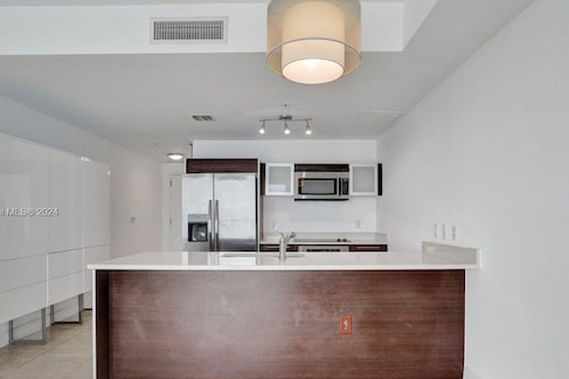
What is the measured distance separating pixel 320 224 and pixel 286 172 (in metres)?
0.94

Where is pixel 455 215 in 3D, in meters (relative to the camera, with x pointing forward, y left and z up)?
(2.93, -1.28, -0.20)

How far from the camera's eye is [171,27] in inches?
105

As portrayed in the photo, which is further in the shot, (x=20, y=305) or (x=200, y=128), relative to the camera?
(x=200, y=128)

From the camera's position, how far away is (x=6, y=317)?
3.07 m

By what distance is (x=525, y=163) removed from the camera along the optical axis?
6.88 ft

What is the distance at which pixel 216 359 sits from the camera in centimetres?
275

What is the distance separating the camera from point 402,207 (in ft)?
14.3

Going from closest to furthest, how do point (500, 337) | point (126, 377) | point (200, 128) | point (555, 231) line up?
point (555, 231) → point (500, 337) → point (126, 377) → point (200, 128)

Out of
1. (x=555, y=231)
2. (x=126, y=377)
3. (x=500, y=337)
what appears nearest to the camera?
(x=555, y=231)

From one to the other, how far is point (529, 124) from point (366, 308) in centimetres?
155

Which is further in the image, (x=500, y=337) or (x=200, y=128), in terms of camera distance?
(x=200, y=128)

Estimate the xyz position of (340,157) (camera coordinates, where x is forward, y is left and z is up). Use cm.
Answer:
(572, -81, 46)

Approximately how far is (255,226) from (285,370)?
2401mm

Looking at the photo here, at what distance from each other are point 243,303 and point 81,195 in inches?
96.3

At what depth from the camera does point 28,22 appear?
8.83 ft

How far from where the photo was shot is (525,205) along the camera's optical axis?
6.83ft

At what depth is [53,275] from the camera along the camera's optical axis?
3642 millimetres

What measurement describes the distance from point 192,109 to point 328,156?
230 centimetres

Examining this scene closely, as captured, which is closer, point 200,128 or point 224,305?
point 224,305

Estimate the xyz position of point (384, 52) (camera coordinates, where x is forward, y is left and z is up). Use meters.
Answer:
(2.66, -0.67, 0.91)

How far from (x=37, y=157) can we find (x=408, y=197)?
3.58 m

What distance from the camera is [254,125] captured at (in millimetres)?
4864
